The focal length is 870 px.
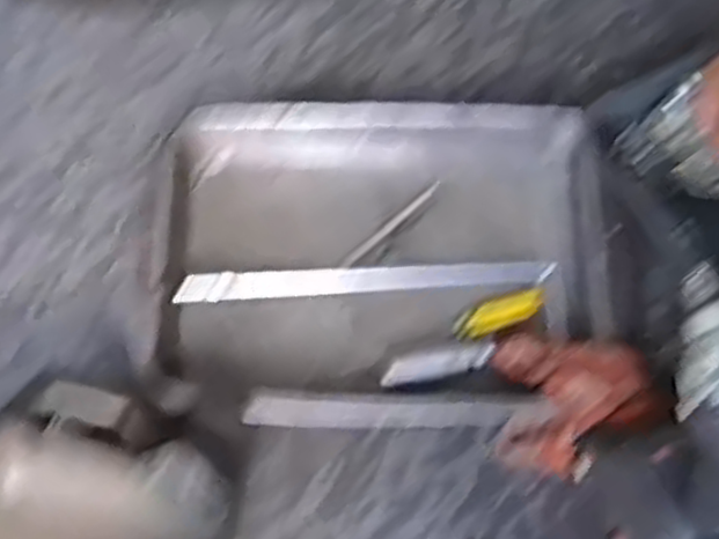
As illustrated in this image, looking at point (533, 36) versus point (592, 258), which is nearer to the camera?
point (592, 258)

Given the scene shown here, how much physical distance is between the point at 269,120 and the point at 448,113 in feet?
0.470

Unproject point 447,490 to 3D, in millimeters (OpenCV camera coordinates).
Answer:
(64, 160, 630)

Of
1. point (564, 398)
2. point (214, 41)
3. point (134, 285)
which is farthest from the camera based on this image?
point (214, 41)

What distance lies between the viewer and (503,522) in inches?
24.49

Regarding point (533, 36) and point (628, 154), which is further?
point (533, 36)

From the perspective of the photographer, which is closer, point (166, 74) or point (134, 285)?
point (134, 285)

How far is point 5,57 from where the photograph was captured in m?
0.767

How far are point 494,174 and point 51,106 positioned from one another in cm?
39.0

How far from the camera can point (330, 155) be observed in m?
0.700

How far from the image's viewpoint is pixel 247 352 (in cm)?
65.5

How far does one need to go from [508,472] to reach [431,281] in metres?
0.152

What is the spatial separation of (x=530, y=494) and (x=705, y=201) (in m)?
0.269

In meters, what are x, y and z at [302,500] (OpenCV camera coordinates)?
(-0.040, 0.165, 0.618)

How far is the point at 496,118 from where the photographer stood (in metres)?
0.685

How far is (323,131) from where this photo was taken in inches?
27.39

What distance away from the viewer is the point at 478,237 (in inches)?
27.18

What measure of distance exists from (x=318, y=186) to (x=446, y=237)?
0.366 feet

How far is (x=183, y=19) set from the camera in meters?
0.738

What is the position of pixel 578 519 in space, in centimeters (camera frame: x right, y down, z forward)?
(15.3, 17.5, 60.9)

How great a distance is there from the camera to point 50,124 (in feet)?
2.470

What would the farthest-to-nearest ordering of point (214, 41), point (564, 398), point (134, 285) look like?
point (214, 41) → point (134, 285) → point (564, 398)

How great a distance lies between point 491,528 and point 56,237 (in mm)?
408
